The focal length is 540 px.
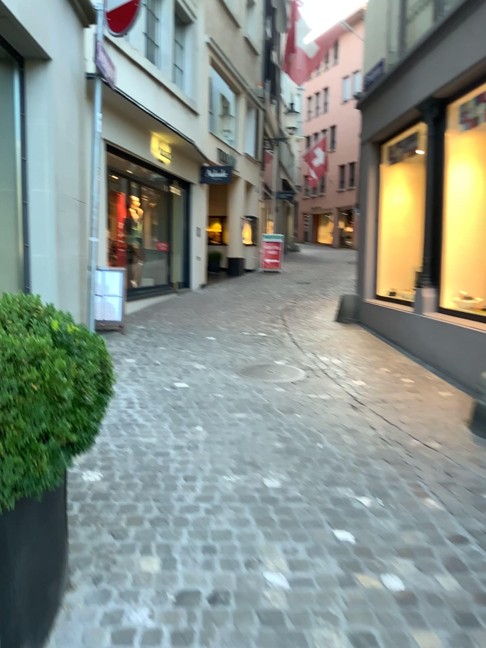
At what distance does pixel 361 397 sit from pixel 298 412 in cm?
75

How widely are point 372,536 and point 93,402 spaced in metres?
1.56

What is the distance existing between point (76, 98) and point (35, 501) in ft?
10.5

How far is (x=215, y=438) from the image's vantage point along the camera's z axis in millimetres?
3596

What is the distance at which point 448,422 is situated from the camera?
408 cm

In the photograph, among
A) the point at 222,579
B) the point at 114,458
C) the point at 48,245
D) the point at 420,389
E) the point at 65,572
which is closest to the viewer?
the point at 65,572

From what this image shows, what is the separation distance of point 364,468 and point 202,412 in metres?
1.37

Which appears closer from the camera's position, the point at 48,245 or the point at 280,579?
the point at 280,579

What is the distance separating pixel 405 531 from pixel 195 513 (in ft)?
3.28

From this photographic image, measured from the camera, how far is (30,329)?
5.10ft

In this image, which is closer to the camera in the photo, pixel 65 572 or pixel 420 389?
pixel 65 572

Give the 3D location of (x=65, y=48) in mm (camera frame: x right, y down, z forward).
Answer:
(-1235, -1885, 3771)

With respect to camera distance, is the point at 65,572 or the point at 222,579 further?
the point at 222,579

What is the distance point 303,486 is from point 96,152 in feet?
9.82

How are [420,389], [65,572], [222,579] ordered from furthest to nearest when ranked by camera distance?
[420,389]
[222,579]
[65,572]

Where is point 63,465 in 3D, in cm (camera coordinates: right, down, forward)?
(-49, 40, 146)

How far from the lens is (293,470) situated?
3143 mm

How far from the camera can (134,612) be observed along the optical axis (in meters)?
1.91

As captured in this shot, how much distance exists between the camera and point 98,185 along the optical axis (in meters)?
4.38

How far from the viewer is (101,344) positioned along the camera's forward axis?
1.66 metres

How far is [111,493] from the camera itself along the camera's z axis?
279cm

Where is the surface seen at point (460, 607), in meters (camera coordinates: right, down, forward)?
(0.82, 1.09, 2.01)

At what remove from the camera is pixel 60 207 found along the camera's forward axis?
3.93m
